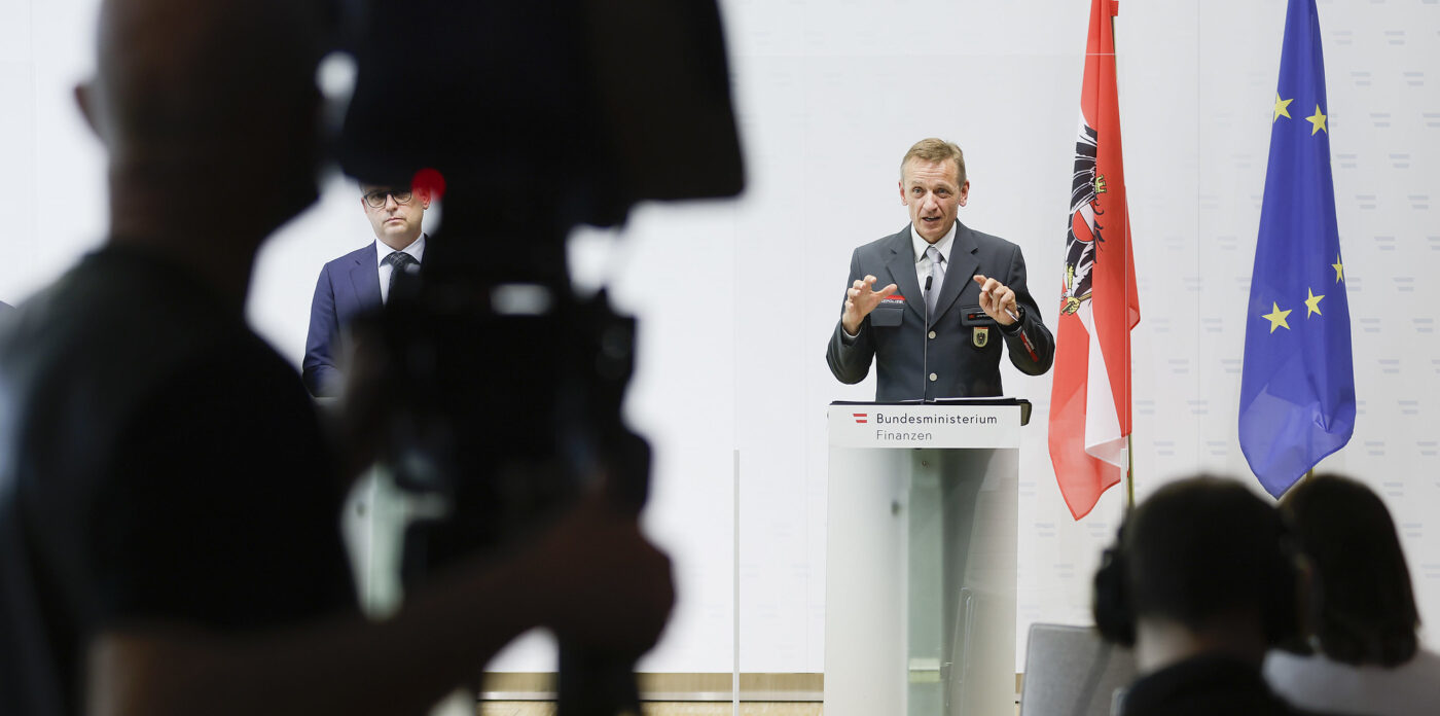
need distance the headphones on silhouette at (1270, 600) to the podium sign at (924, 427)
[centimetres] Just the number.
125.5

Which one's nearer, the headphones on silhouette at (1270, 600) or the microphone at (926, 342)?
headphones on silhouette

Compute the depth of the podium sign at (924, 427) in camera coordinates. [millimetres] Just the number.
2640

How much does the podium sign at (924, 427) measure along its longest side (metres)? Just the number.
0.426

